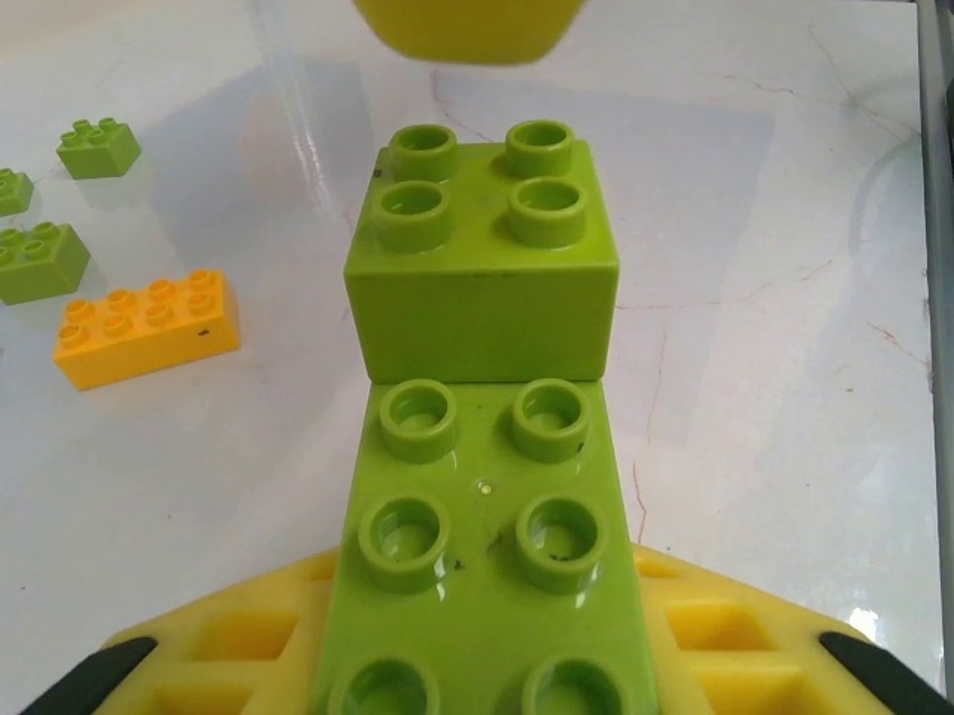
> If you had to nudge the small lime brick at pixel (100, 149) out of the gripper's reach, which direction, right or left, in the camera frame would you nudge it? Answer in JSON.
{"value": "left"}
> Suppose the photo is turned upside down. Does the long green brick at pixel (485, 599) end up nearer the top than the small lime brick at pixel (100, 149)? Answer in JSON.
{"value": "yes"}
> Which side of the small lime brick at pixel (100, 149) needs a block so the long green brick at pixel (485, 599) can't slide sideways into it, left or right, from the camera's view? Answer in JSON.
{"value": "right"}
